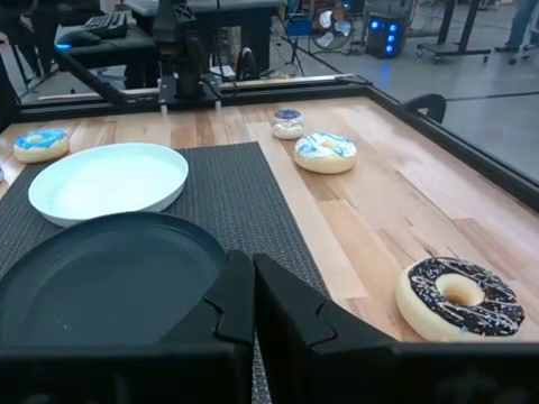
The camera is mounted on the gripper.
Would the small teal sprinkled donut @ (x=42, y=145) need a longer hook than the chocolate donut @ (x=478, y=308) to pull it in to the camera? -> yes
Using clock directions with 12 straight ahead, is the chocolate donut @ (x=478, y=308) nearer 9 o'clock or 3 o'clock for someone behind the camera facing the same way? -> 3 o'clock
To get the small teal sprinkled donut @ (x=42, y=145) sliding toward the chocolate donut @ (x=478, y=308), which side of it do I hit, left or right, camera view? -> left
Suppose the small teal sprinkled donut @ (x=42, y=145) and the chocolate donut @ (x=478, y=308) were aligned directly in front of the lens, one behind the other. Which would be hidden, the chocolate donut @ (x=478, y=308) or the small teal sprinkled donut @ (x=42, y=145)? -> the small teal sprinkled donut
